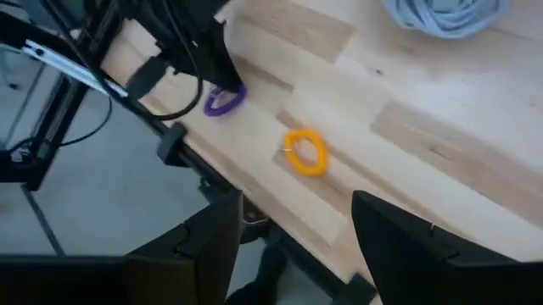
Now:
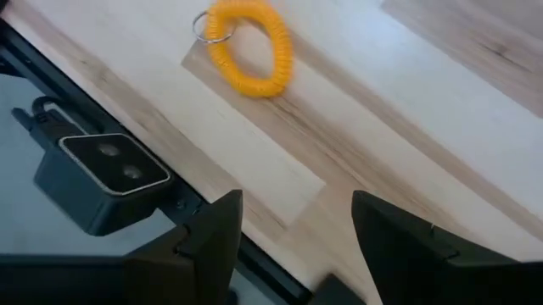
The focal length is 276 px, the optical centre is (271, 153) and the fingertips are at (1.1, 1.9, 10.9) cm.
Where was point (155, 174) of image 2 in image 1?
[260, 216]
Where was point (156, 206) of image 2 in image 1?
[259, 235]
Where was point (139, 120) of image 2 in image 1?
[249, 189]
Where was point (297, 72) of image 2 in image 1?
[331, 163]
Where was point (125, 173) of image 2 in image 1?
[247, 214]
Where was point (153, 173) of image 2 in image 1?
[259, 215]
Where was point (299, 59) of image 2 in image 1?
[331, 155]
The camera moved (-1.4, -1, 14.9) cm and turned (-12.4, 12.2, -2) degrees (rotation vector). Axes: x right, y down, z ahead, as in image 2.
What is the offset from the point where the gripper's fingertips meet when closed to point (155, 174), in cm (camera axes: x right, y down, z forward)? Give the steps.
Same point in image 1: (260, 216)
Lens distortion: small
With the camera's turn undone = (260, 216) rotated by (12.4, -12.2, 2) degrees = (199, 155)
Disparity in x = 199 − 155 = 44 px
Pixels from centre = 199 − 271 = -72 px
Depth = (focal length × move right − pixels from centre × move ahead) ÷ disparity = (276 × (-1.4) − (-72) × 14.9) ÷ 44 = (-386.4 − (-1072.8)) ÷ 44 = 686.4 ÷ 44 = 15.6 cm
Right of the camera = (x − centre x) × depth ÷ focal length = (155 − 271) × 15.6 ÷ 276 = -6.6 cm
Down from the camera = (y − centre y) × depth ÷ focal length = (174 − 153) × 15.6 ÷ 276 = 1.2 cm
Offset = (right, down, depth) − fingertips = (-6.6, 1.2, 15.6) − (1.1, 1.9, 10.9) = (-7.7, -0.7, 4.7) cm
Between the fingers? no
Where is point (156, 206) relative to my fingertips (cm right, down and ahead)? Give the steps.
Same point in image 1: (259, 235)
Lens distortion: small
With the camera's turn undone = (259, 235) rotated by (12.4, -12.2, 2) degrees = (198, 173)
Disparity in x = 198 − 156 = 42 px
Pixels from centre = 198 − 271 = -73 px
Depth = (focal length × move right − pixels from centre × move ahead) ÷ disparity = (276 × (-1.4) − (-73) × 14.9) ÷ 42 = (-386.4 − (-1087.7)) ÷ 42 = 701.3 ÷ 42 = 16.7 cm
Right of the camera = (x − centre x) × depth ÷ focal length = (156 − 271) × 16.7 ÷ 276 = -7.0 cm
Down from the camera = (y − centre y) × depth ÷ focal length = (206 − 153) × 16.7 ÷ 276 = 3.2 cm
Offset = (right, down, depth) − fingertips = (-7.0, 3.2, 16.7) − (1.1, 1.9, 10.9) = (-8.1, 1.3, 5.8) cm
Between the fingers? no
